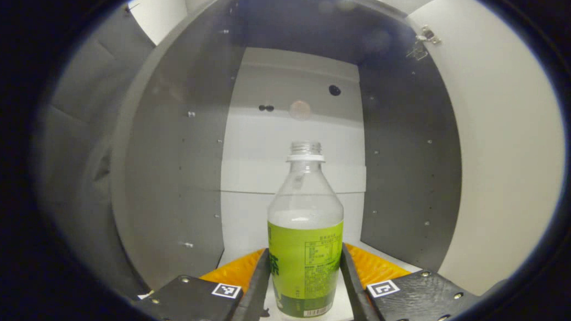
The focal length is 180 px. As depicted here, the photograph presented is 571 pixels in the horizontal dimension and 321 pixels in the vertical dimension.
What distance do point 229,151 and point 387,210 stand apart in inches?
15.45

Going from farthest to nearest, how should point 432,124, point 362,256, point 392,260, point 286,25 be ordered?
point 286,25, point 392,260, point 432,124, point 362,256

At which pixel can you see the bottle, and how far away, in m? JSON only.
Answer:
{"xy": [305, 229], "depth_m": 0.111}

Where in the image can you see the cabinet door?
(498,163)

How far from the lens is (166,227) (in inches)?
4.80

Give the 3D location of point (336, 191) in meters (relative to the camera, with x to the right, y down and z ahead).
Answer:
(0.125, 0.090, 0.418)

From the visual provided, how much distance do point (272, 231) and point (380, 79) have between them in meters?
0.471

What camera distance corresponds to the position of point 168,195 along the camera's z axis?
13.6cm

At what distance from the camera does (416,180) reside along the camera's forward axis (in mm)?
260

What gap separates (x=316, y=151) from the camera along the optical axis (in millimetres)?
142

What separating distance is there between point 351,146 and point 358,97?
0.182 m

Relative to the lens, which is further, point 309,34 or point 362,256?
point 309,34

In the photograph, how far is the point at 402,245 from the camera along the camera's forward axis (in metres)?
0.262

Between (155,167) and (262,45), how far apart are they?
516mm

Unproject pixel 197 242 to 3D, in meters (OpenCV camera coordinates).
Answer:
(-0.124, 0.129, 0.198)

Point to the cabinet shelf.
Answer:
[334,314]

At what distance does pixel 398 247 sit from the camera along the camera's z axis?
0.270 metres

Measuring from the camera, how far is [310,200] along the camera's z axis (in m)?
0.125

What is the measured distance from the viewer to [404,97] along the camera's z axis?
290 mm

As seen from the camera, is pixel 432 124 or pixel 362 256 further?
pixel 432 124
